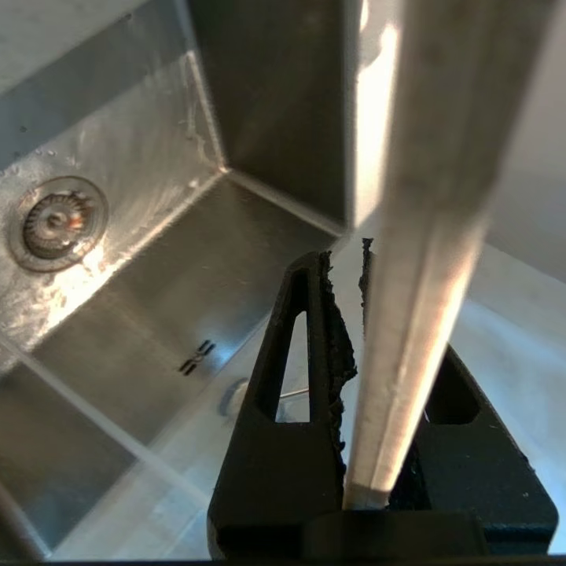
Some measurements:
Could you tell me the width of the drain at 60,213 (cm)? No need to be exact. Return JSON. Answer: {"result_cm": 11}
